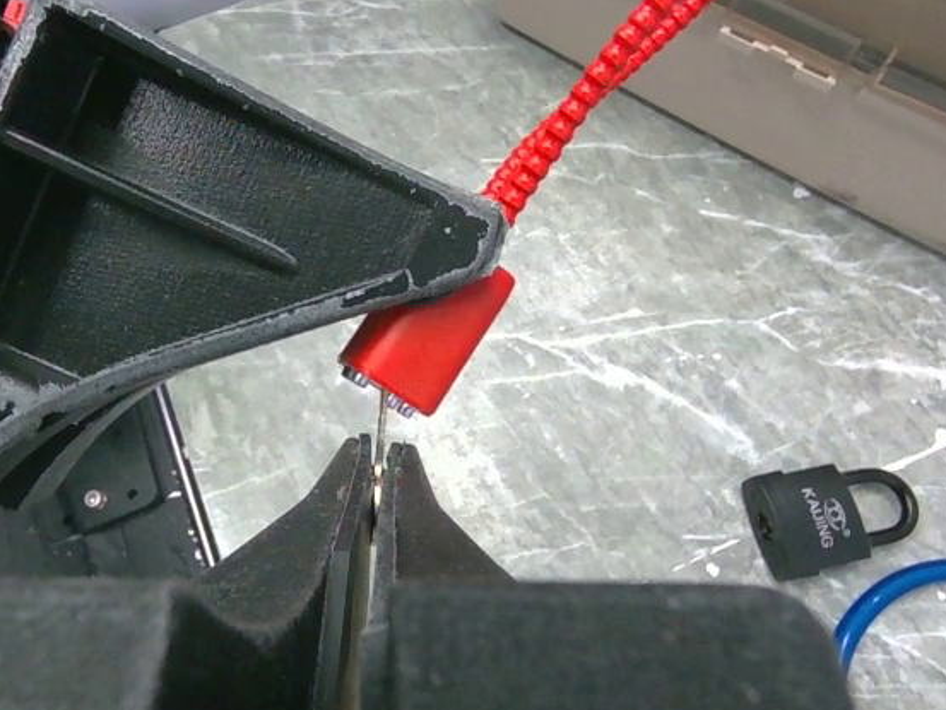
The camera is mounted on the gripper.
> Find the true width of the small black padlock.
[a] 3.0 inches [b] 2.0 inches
b
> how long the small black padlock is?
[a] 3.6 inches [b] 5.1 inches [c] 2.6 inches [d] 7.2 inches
a
